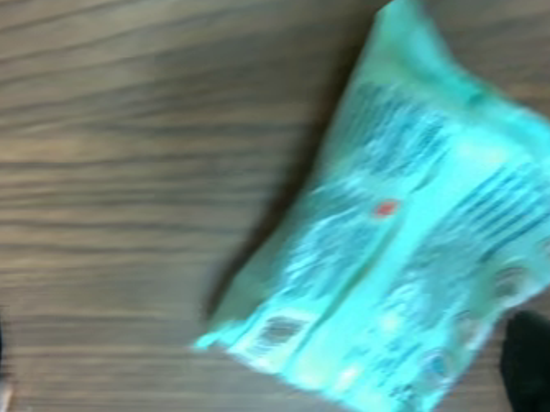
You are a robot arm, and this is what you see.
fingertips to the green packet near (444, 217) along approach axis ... 4.4 centimeters
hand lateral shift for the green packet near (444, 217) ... right 4.8 centimeters
